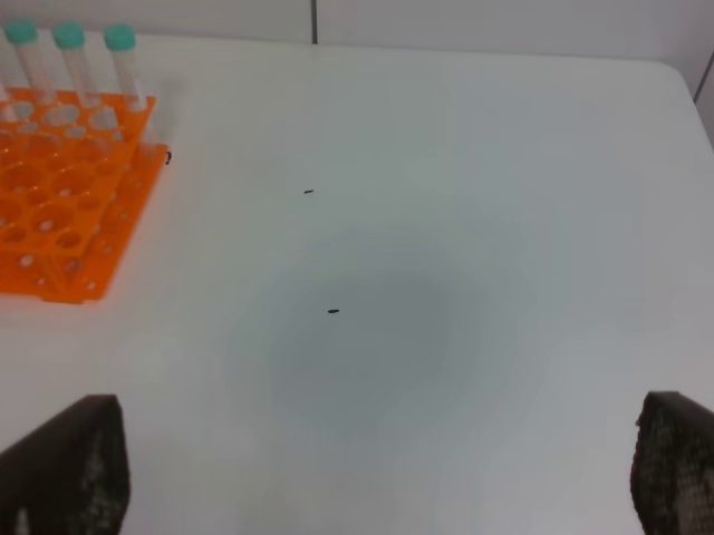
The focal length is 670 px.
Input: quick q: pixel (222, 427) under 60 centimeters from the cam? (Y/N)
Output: Y
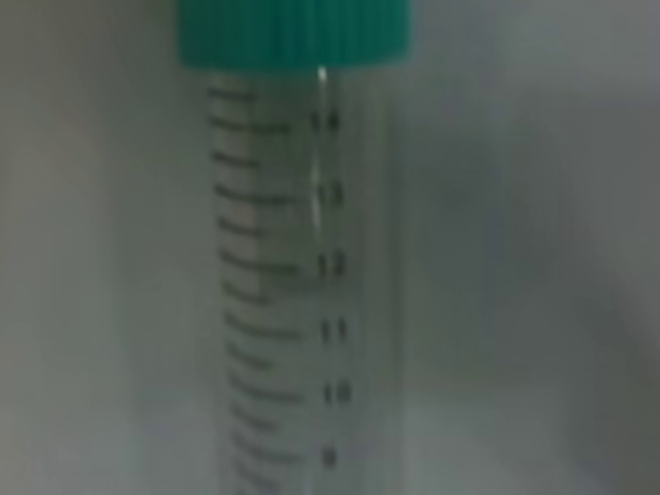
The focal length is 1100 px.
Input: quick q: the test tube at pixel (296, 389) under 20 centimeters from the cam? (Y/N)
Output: Y
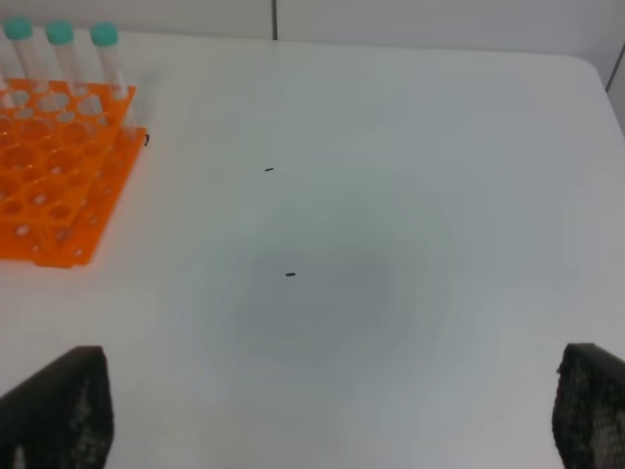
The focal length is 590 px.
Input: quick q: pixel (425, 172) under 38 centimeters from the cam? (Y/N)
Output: N
